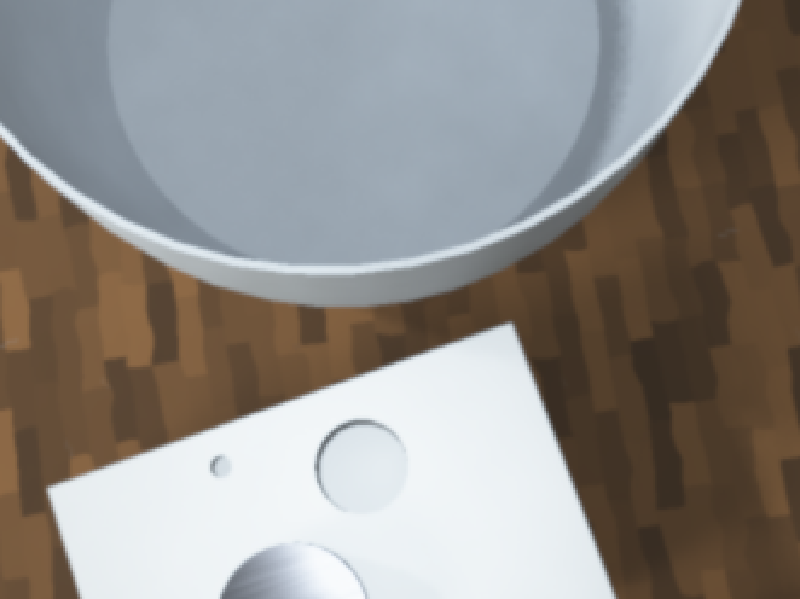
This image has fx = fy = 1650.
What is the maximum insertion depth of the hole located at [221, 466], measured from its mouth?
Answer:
~0.4 inches
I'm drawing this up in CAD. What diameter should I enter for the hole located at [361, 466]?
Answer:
~1.1 inches
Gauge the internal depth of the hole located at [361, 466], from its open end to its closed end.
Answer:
~1.1 inches
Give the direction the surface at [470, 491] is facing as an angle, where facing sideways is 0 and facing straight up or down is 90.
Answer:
~90°
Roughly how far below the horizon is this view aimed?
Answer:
~82°
